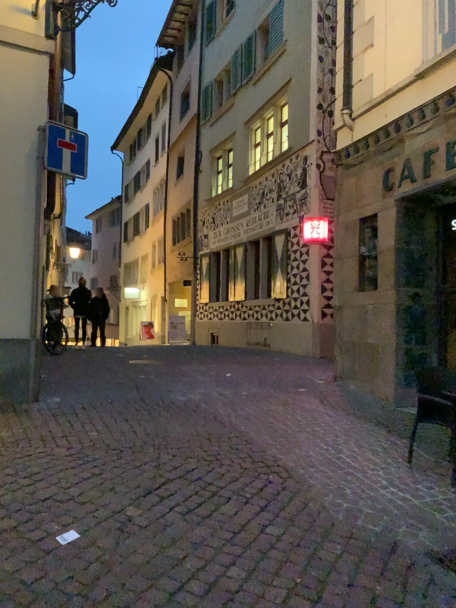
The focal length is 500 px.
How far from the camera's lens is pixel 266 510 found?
10.3 feet

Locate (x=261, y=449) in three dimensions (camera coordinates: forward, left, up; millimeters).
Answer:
(4352, -295, -1306)

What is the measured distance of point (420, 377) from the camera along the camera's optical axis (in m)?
4.07

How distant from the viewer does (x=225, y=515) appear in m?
3.03

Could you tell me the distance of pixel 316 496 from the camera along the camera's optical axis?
343 centimetres

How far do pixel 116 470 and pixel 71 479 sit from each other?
0.35m

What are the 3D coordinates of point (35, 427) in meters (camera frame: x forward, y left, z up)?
(4.41, 1.67, -1.14)

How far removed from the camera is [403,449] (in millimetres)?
4445

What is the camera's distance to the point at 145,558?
97.4 inches

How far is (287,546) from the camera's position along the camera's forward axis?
8.96 feet

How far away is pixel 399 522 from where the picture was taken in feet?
10.2

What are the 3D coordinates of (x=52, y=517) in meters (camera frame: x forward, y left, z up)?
(2.77, 0.96, -1.21)

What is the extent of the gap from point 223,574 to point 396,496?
5.31ft

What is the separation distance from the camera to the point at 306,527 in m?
2.97
